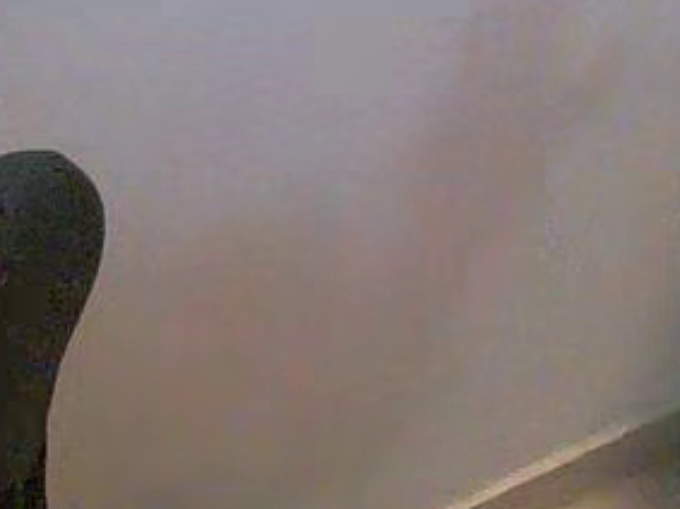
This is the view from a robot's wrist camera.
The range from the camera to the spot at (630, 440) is 35.2 in.
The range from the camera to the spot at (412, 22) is 17.0 in.
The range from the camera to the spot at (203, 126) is 16.5 in.
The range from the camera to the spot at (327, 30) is 16.3 in.
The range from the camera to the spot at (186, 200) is 17.5 in.
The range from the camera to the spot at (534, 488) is 34.4 in.
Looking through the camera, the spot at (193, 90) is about 15.8 in away.
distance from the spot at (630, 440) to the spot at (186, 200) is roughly 22.9 in
